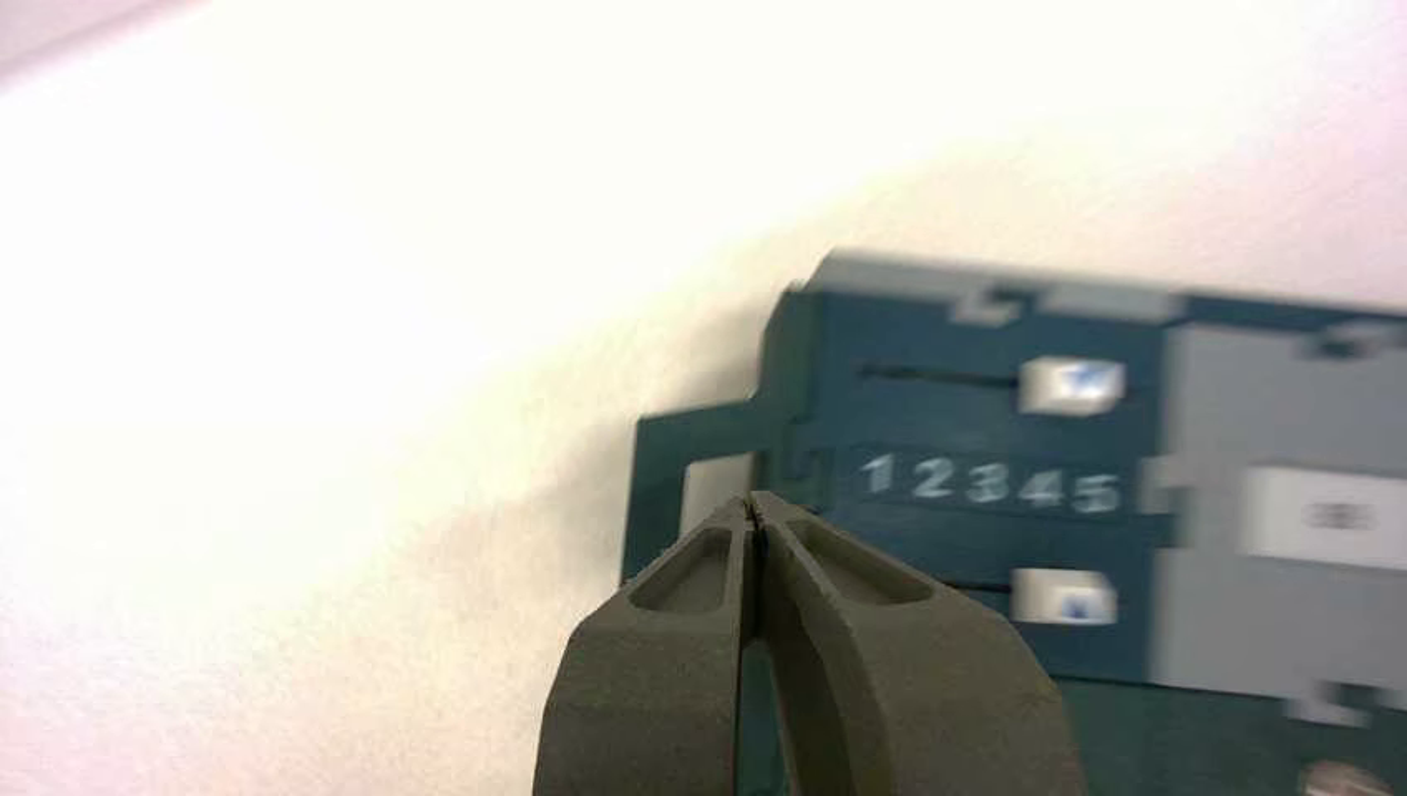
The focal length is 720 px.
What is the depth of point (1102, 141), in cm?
30.2
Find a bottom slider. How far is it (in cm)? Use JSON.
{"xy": [1061, 597], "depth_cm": 19.3}
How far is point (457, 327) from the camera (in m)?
0.29
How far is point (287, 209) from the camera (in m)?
0.30
